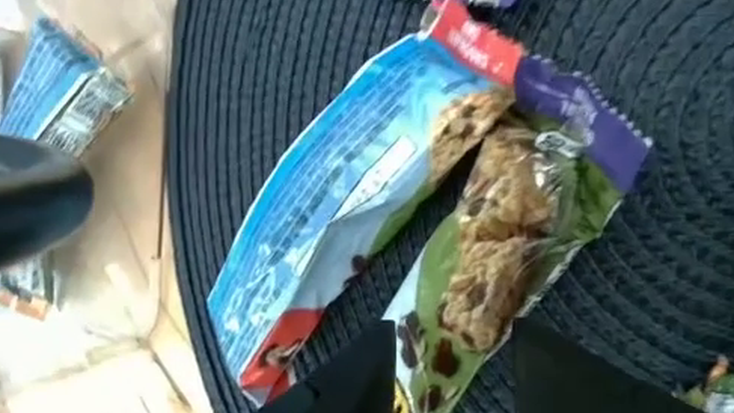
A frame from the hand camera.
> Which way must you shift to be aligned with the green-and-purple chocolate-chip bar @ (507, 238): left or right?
right
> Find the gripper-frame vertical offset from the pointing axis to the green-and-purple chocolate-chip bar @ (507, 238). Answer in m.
up by 0.022
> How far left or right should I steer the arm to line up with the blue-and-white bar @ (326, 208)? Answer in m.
left by 0.032
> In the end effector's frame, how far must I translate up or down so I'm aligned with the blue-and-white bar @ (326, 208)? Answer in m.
up by 0.025
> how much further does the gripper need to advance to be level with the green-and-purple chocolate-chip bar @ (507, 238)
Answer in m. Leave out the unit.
0.007
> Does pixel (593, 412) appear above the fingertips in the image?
no
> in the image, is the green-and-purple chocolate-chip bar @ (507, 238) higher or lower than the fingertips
higher
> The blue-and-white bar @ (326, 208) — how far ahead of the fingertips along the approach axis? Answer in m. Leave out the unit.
0.023
